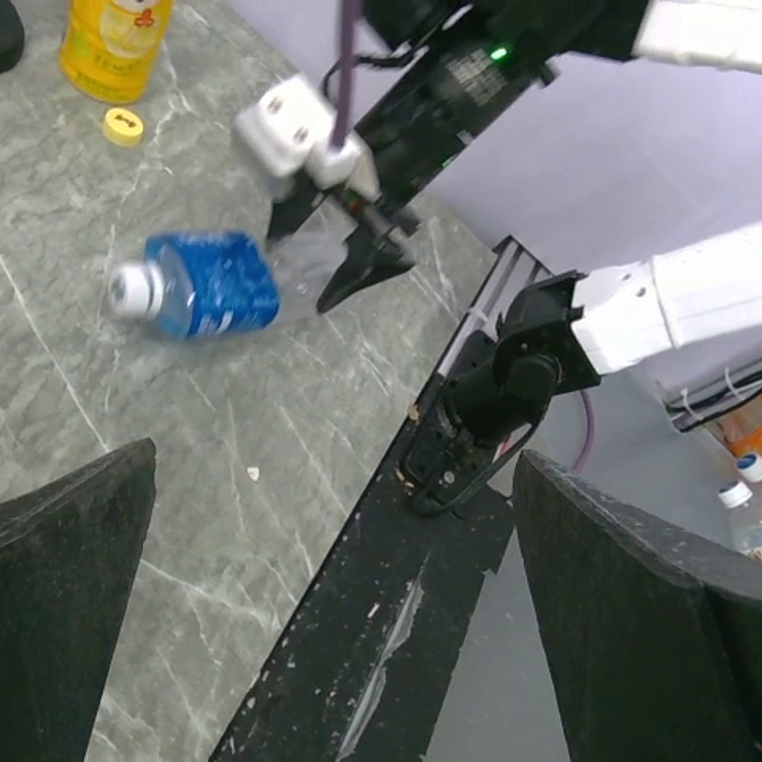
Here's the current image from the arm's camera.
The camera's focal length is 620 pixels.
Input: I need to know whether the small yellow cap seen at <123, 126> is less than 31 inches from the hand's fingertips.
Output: Yes.
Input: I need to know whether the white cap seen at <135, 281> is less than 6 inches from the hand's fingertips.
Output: No.
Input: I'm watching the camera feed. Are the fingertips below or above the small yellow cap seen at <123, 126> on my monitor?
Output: Below.
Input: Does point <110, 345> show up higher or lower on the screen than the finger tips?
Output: Higher.
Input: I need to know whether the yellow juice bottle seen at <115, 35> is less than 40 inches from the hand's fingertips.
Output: Yes.
